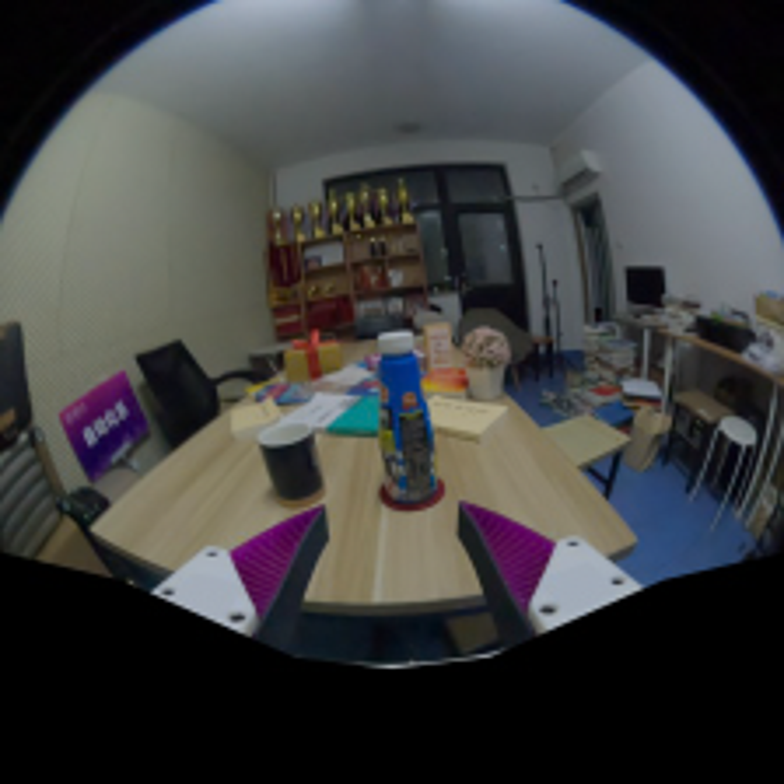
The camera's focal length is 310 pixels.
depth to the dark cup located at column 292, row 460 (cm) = 37.4
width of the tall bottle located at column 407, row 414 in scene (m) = 0.056
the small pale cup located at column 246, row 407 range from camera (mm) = 815
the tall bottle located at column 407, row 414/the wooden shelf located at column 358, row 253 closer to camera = tall bottle
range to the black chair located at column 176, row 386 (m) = 1.438
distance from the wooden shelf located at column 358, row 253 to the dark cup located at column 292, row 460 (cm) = 335.3
